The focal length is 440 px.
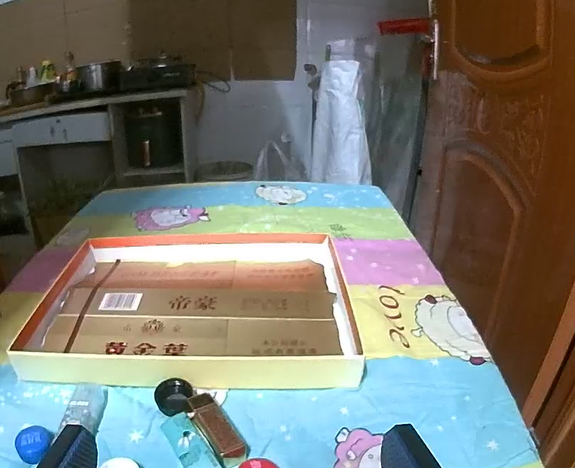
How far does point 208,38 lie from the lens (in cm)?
214.1

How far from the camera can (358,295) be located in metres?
0.464

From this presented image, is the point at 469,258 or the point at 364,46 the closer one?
the point at 469,258

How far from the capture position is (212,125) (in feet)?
7.605

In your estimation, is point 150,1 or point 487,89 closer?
point 487,89

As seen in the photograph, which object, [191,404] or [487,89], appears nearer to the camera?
[191,404]

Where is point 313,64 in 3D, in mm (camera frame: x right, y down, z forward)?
(155, -918, 2247)

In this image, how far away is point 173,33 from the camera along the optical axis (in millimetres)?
2112

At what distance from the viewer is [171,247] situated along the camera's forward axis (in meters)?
0.517

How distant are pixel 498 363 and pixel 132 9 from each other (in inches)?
89.55

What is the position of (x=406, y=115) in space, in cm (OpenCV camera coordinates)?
(50.0, -50.5, 175.4)

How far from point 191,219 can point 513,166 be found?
0.606m

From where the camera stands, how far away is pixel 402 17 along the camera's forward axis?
216.8 cm

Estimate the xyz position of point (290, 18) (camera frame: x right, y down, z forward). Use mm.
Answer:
(40, -1150, 2141)

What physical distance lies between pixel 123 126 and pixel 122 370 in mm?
1772

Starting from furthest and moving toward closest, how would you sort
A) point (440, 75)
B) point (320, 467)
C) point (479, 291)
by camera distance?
point (440, 75) > point (479, 291) > point (320, 467)

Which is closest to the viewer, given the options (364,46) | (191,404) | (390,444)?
(390,444)

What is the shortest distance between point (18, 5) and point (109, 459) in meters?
2.623

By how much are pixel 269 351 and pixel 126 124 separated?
177.1cm

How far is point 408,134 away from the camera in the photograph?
172.3cm

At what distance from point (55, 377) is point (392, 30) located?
5.979 ft

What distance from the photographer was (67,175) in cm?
200.8

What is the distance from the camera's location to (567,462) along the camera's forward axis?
0.553m
